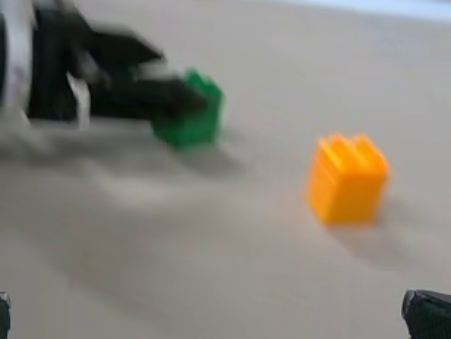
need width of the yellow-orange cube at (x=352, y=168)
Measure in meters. 0.044 m
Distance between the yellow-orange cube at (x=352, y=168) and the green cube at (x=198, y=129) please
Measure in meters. 0.112 m
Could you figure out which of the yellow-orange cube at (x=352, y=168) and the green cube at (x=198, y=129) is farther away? the green cube
